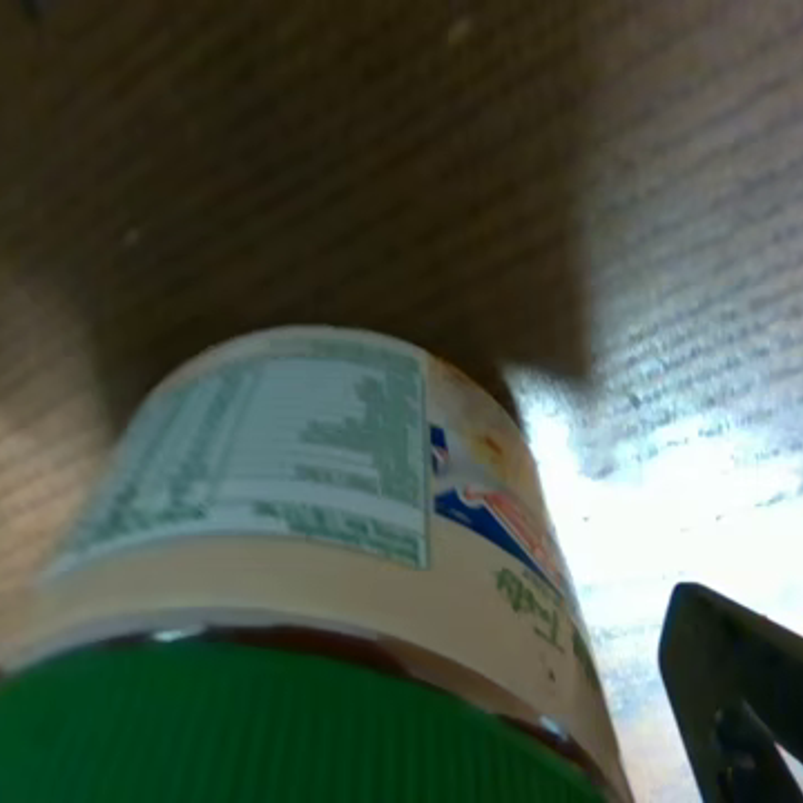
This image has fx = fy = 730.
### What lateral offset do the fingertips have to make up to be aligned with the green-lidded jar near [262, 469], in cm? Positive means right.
-0.3

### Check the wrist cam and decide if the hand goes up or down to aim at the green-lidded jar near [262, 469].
up

